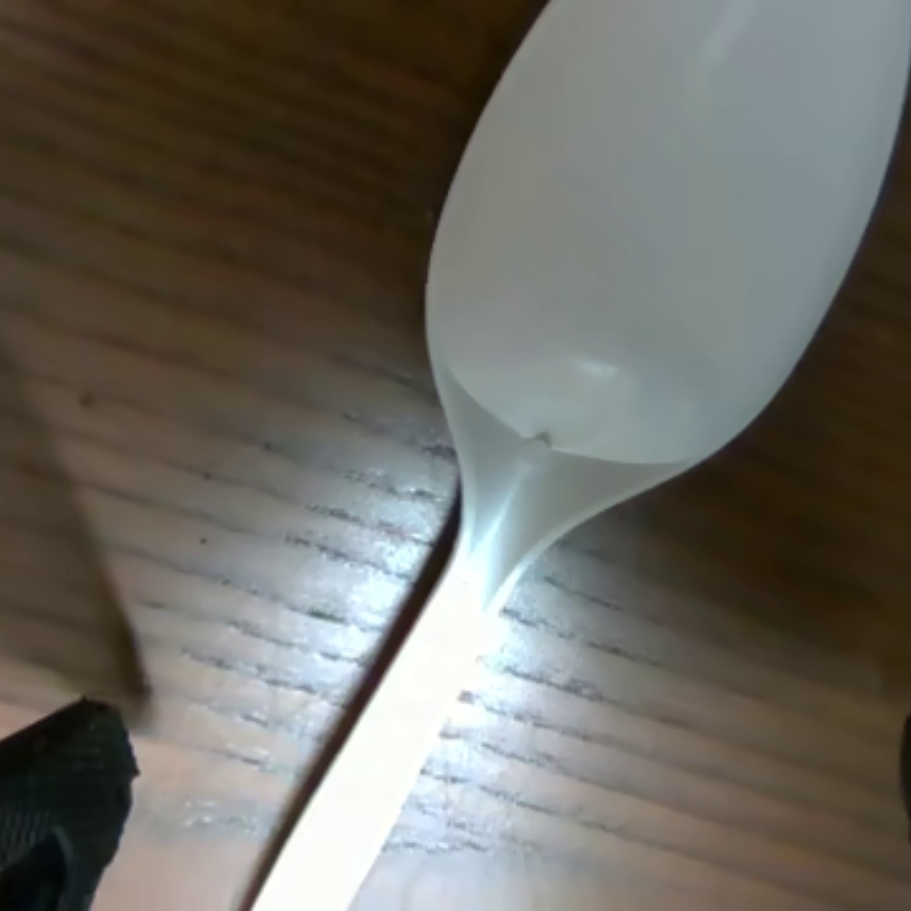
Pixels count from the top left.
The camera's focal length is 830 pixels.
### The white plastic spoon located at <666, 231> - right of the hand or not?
yes

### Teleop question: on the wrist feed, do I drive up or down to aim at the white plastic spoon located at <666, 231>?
up

